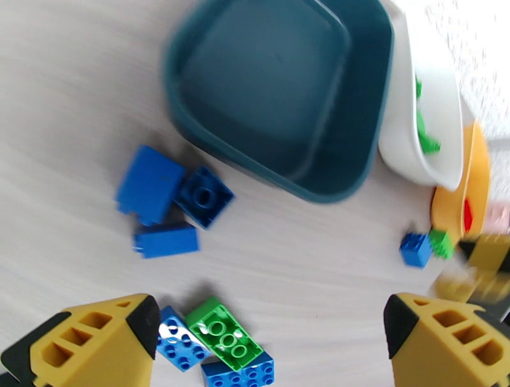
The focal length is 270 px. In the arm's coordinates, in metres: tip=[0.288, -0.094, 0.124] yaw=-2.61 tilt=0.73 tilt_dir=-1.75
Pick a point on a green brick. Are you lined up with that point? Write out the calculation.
Green brick: at (222, 335)
Spot straight below the gripper: (185, 260)
Offset right in the image: about 0.021 m
Offset up in the image: about -0.059 m
Image right, in the arm's axes = (cos(yaw), sin(yaw)) = (cos(-2.61), sin(-2.61)) = (-0.862, -0.507)
Image up, in the arm's axes = (-sin(yaw), cos(yaw)) = (0.507, -0.862)
Move = offset right * image right + offset up * image up = 0.021 * (-0.862, -0.507) + (-0.059) * (0.507, -0.862) = (-0.048, 0.040) m
Target = tip + move = (0.288, -0.094) + (-0.048, 0.040) = (0.240, -0.054) m
Length of the move = sqrt((-0.048)^2 + 0.040^2) = 0.062 m
Lined up (within 0.02 m)? 0.062 >= 0.02, so no
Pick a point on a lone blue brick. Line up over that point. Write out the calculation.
Lone blue brick: at (414, 249)
Spot straight below the gripper: (185, 260)
Offset right in the image: about 0.279 m
Offset up in the image: about -0.018 m (as if seen from straight overhead; perspective puts the point's pixel above the landing spot)
Image right, in the arm's axes = (cos(yaw), sin(yaw)) = (cos(-2.61), sin(-2.61)) = (-0.862, -0.507)
Image up, in the arm's axes = (-sin(yaw), cos(yaw)) = (0.507, -0.862)
Move = offset right * image right + offset up * image up = 0.279 * (-0.862, -0.507) + (-0.018) * (0.507, -0.862) = (-0.250, -0.126) m
Target = tip + move = (0.288, -0.094) + (-0.250, -0.126) = (0.038, -0.220) m
Length of the move = sqrt((-0.250)^2 + (-0.126)^2) = 0.280 m
Lined up before moving (within 0.02 m)? 0.280 >= 0.02, so no
